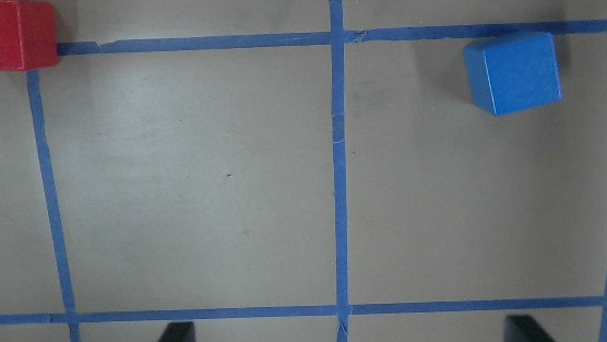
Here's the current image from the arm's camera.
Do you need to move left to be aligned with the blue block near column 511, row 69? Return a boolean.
False
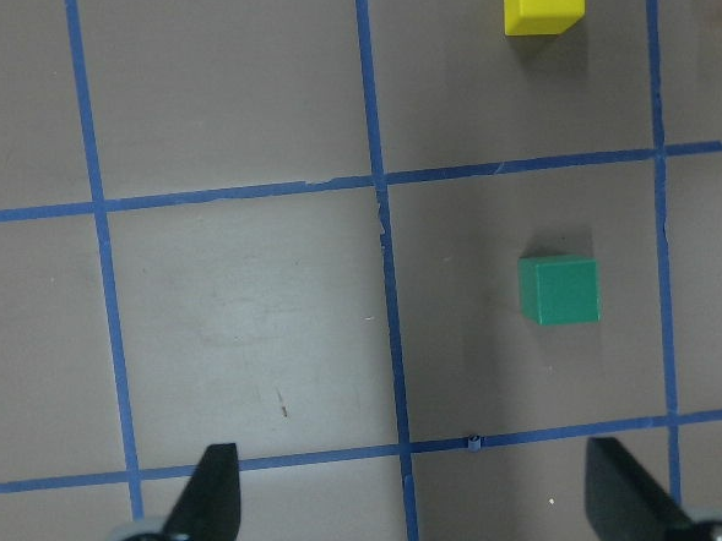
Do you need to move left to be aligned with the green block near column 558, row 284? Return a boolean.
False
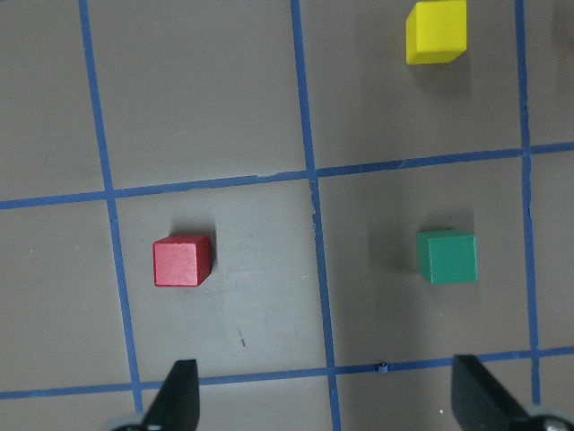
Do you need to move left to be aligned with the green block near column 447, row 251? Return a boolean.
False
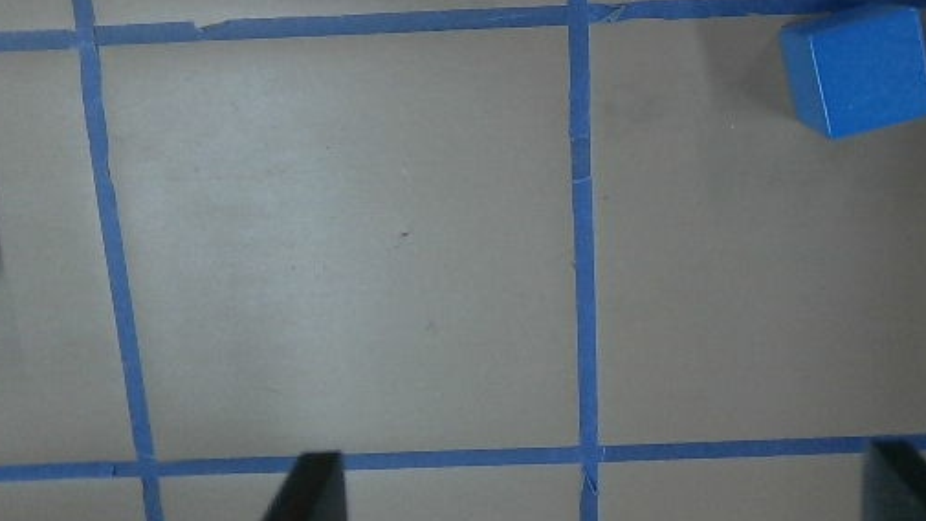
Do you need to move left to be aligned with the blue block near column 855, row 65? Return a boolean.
False
